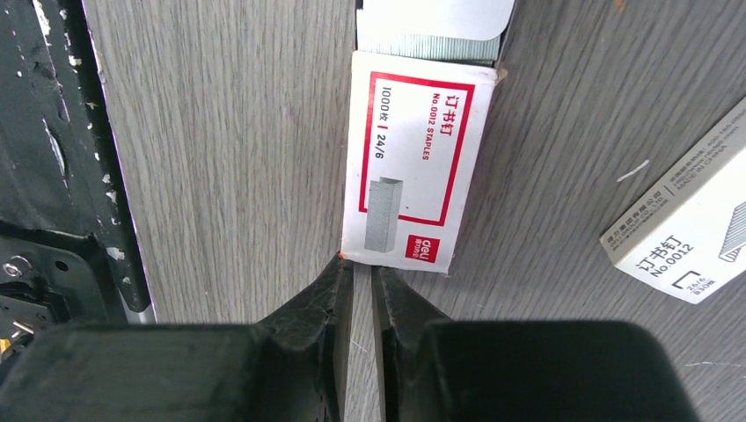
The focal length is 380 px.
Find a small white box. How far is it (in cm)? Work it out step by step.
Pixel: (420, 98)
Edges: (347, 155), (471, 171)
Apparent span = √((471 − 347)² + (171 − 155)²) = 125 px
Physical span ≈ 3.5 cm
Distance from the camera = focal length × physical span / apparent span = 380 × 3.5 / 125 = 10.6 cm
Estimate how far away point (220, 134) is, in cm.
13.2
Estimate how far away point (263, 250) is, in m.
0.16
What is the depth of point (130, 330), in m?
0.03
